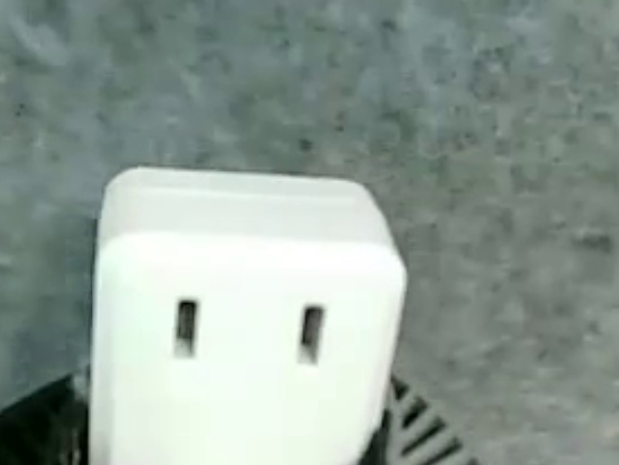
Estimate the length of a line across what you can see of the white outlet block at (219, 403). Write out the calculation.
Real size ≈ 3.3 cm
Endpoints: (88, 396), (381, 413)
Apparent size = √((381 − 88)² + (413 − 396)²) = 293 px
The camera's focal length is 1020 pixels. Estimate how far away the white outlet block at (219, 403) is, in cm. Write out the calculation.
Depth = focal length × real size ÷ apparent size = 1020 × 3.3 ÷ 293 = 11.5 cm
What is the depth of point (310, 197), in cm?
11.6
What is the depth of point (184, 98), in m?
0.14
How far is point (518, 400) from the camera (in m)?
0.15
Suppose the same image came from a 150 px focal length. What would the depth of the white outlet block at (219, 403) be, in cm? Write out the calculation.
Depth = focal length × real size ÷ apparent size = 150 × 3.3 ÷ 293 = 1.7 cm
